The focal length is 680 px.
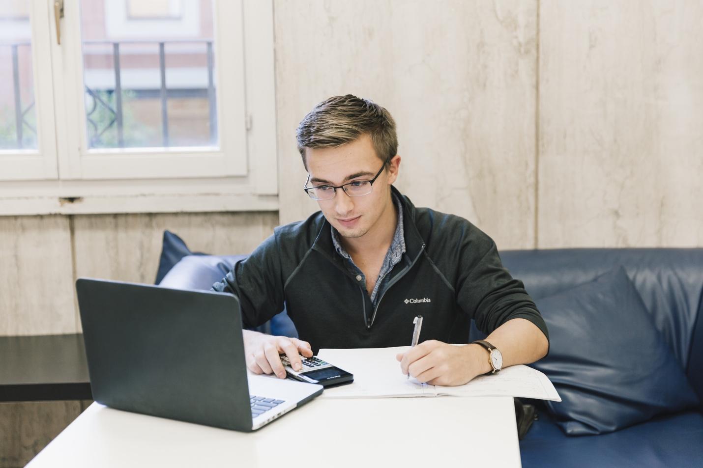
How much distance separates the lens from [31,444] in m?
2.71

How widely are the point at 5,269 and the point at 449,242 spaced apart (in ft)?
5.83

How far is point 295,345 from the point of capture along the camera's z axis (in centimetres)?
137

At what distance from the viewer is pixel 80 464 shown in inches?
39.4

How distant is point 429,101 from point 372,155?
2.84 feet

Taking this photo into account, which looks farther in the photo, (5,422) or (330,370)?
(5,422)

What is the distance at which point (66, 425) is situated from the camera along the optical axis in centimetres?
268

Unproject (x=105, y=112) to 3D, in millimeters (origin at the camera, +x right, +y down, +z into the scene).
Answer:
(-932, -461, 2570)

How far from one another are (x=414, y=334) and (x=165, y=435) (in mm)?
509

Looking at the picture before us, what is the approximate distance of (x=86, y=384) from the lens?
212 centimetres

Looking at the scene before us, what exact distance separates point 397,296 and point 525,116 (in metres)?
1.05

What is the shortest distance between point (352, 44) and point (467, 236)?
1.02 meters

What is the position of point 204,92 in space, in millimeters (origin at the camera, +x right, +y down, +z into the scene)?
(-560, -542, 2586)

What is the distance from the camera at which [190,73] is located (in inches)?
101

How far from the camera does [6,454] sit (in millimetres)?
2711

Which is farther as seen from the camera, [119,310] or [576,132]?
[576,132]

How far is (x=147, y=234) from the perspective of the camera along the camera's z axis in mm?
2594

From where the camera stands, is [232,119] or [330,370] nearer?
[330,370]

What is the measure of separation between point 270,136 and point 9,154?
0.98 m

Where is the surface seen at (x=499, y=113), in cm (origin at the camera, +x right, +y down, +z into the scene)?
(54, -44, 246)

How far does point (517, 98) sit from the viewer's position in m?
2.45
